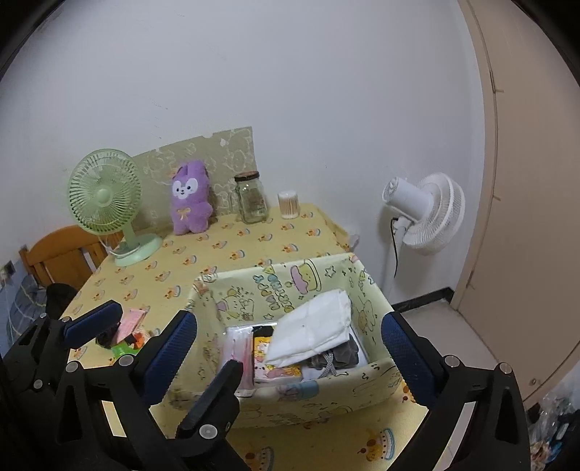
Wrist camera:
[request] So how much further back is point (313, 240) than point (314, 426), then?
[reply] 337 millimeters
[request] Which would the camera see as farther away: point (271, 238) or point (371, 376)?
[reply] Point (271, 238)
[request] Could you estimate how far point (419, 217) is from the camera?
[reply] 621 millimeters
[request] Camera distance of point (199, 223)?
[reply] 620 millimeters
